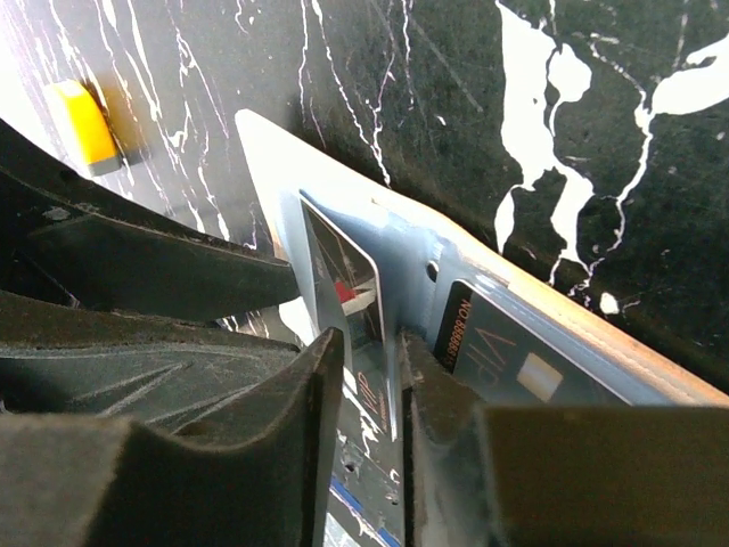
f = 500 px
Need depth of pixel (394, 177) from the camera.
0.13 metres
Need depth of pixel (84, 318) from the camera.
0.13 metres
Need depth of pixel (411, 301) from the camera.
0.13 metres
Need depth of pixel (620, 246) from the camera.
0.09 metres
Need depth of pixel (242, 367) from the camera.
0.15 metres
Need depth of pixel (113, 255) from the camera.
0.17 metres
